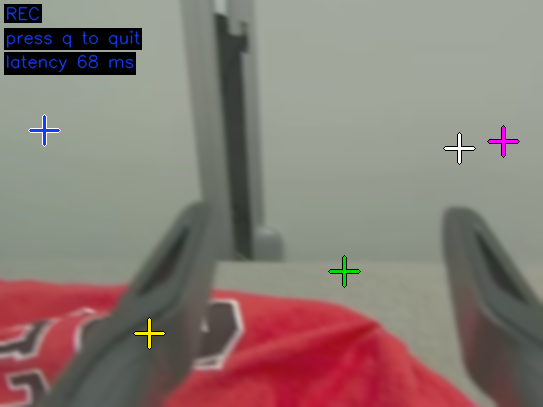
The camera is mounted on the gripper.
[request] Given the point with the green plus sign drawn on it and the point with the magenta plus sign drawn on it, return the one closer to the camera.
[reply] The point with the green plus sign drawn on it.
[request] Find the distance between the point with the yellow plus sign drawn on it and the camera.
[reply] 3.2 inches.
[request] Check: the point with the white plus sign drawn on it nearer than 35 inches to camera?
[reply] Yes.
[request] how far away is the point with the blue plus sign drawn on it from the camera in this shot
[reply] 28.1 inches.
